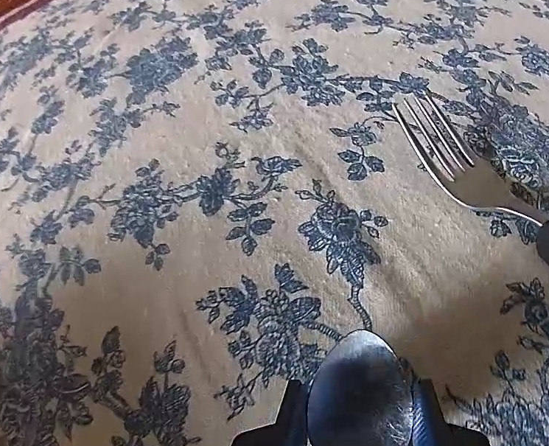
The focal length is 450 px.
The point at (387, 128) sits 7.8 inches from the camera.
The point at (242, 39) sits 10.7 inches from the camera.
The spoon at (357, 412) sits 4.6 inches from the camera.
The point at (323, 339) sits 5.5 inches from the camera.
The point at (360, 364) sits 5.0 inches from the camera.
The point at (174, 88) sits 9.8 inches from the camera.
